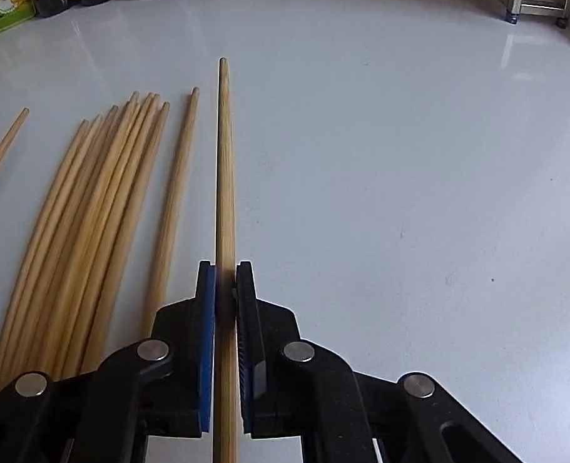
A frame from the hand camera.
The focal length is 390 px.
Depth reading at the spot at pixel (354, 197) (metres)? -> 0.18
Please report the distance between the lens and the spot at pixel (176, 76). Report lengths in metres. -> 0.25
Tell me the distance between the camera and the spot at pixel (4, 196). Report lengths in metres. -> 0.20
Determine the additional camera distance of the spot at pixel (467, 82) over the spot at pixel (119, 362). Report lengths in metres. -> 0.16
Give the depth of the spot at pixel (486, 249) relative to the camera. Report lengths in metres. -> 0.16
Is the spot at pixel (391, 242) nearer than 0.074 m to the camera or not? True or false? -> false
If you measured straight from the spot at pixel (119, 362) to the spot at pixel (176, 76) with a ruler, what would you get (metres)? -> 0.23
